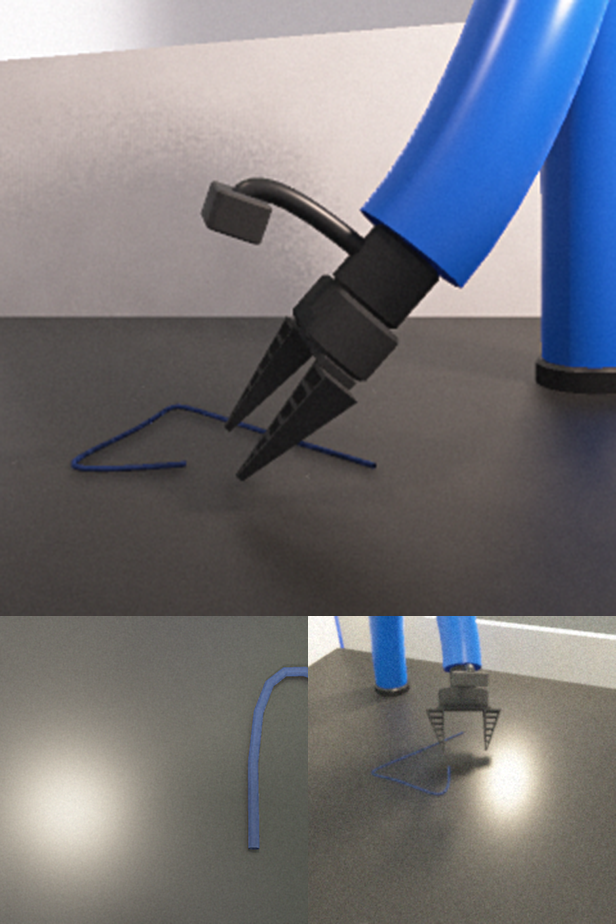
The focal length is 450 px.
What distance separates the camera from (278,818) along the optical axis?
0.16 m

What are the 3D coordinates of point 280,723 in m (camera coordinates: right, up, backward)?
(0.050, 0.018, -0.175)

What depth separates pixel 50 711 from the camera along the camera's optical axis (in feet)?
0.57

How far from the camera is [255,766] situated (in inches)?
6.44

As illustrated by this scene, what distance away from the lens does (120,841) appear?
0.15 metres

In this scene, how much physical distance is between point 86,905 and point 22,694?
0.08m

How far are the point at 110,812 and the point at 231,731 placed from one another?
56mm

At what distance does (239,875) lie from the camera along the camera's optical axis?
0.15m

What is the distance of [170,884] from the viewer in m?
0.15

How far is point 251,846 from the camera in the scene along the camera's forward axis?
15.3cm

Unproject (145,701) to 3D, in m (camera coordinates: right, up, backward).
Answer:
(-0.003, 0.027, -0.176)

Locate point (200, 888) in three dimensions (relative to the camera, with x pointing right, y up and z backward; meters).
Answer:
(0.015, -0.040, -0.150)

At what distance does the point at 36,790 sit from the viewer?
6.31 inches

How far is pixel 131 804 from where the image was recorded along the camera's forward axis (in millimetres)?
160
